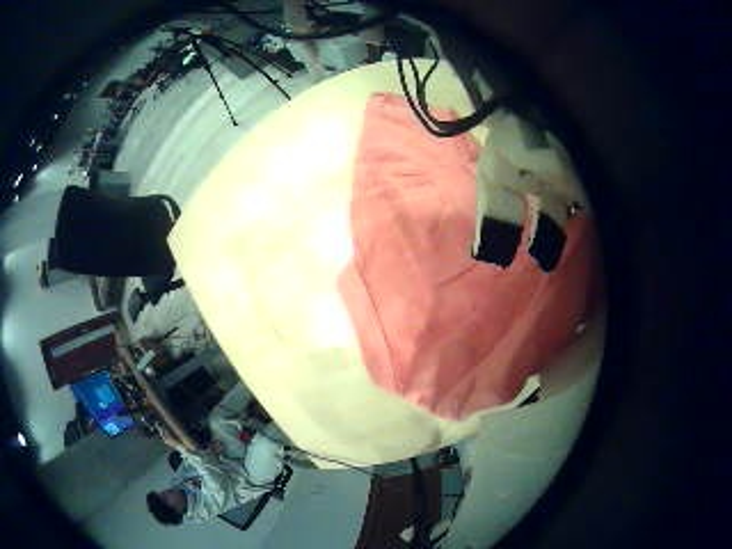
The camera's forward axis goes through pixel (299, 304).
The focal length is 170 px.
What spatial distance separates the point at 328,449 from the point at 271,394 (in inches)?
8.36

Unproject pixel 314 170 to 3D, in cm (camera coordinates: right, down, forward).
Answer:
(2.2, -19.1, 20.3)

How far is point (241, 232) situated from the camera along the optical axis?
0.27m

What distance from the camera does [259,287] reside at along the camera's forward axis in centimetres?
28.3

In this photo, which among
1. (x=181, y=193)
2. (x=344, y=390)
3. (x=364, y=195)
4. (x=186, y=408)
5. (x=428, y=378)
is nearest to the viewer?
(x=364, y=195)

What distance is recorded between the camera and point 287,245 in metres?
0.25

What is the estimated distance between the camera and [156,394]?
66.1 centimetres

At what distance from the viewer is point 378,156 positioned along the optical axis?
0.14m

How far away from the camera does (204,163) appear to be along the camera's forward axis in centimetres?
107.1

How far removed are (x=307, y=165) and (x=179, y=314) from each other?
6.154 ft

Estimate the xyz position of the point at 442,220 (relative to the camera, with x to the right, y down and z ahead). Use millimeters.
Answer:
(151, -88, 134)

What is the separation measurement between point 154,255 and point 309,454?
0.95 metres

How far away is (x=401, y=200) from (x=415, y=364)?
0.689ft

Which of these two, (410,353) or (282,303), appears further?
(282,303)

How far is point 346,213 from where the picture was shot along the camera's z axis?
0.21 metres

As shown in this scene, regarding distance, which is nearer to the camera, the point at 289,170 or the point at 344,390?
the point at 289,170

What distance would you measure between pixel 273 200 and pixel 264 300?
163 mm

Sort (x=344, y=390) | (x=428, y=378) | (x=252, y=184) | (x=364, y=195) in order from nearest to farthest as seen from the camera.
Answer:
(x=364, y=195), (x=428, y=378), (x=252, y=184), (x=344, y=390)

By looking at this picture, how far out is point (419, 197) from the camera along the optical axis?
136 millimetres

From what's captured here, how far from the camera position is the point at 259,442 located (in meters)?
0.83

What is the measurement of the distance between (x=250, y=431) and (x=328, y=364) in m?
1.10

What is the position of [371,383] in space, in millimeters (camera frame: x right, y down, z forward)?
(121, 132, 258)

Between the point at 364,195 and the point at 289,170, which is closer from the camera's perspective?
the point at 364,195
